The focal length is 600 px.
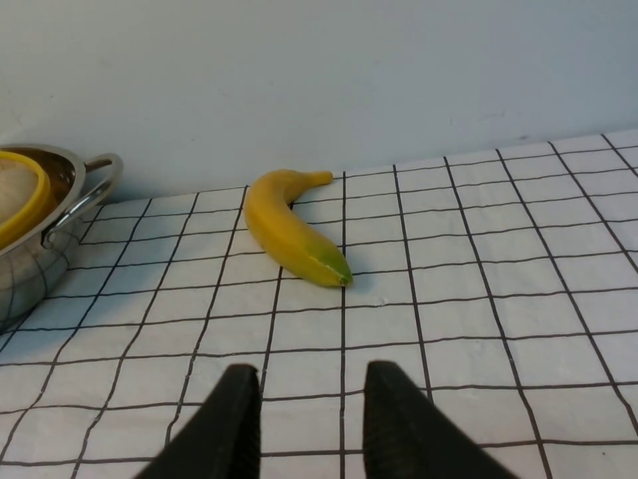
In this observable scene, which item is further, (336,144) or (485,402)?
(336,144)

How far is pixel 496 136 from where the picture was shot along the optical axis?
1.824ft

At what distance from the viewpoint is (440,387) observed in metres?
0.329

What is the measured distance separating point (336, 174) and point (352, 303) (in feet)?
0.641

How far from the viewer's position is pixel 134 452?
1.048 feet

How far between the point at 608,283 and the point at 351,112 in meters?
0.257

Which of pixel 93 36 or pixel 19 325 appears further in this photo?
pixel 93 36

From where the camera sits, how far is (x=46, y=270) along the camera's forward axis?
0.432 m

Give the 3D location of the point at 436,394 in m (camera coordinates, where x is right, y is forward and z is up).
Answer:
(0.063, 0.326, -0.083)

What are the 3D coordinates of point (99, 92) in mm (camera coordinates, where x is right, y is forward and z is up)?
(-191, 521, 128)

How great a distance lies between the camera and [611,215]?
44.7 cm

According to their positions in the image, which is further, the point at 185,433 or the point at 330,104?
the point at 330,104

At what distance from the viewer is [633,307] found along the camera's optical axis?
0.362 meters

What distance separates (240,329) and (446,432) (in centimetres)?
31.7

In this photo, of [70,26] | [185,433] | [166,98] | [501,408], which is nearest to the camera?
[185,433]

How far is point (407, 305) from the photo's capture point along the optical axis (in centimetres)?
39.3

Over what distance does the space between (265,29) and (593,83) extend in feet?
0.923

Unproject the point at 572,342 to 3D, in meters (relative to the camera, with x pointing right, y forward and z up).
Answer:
(0.141, 0.345, -0.058)

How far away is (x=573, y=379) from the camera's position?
322 mm

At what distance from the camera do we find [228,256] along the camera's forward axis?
477 millimetres

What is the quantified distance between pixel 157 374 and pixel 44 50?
0.301 meters

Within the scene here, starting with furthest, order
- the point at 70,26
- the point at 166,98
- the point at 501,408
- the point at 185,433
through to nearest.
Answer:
the point at 166,98 > the point at 70,26 > the point at 501,408 > the point at 185,433

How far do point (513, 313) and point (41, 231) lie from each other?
311mm
